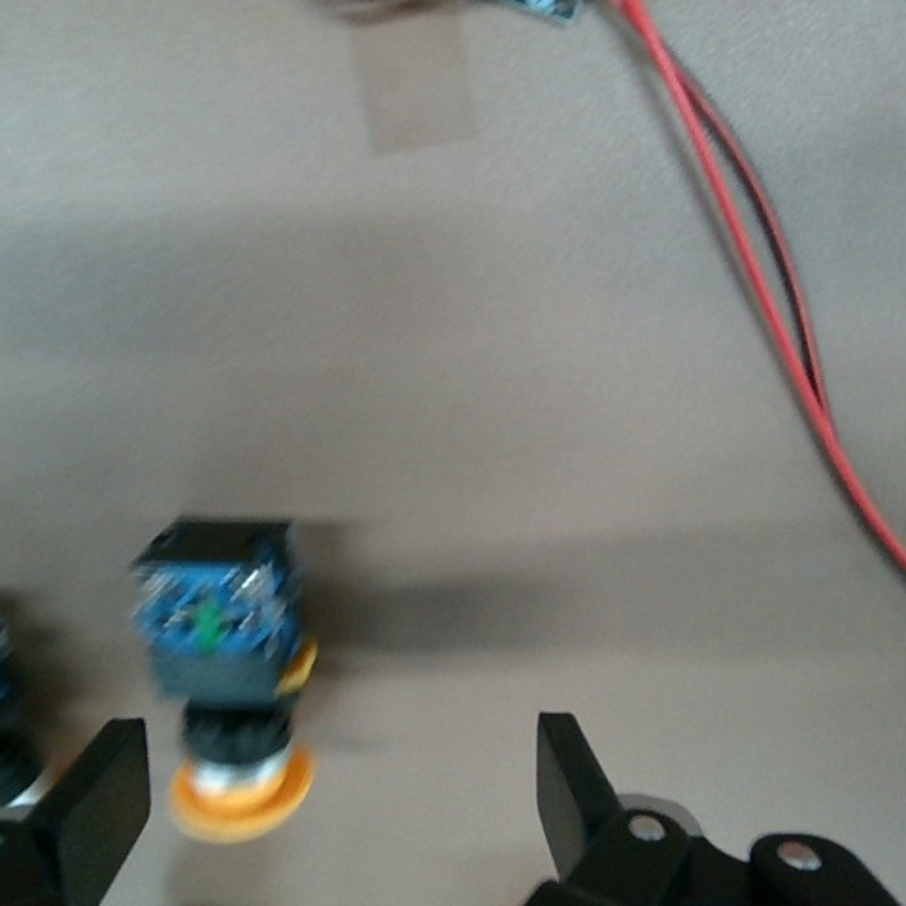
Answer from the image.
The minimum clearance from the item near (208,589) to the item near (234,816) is 0.037 m.
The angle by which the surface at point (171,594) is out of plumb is 85 degrees.
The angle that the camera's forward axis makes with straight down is 20 degrees.
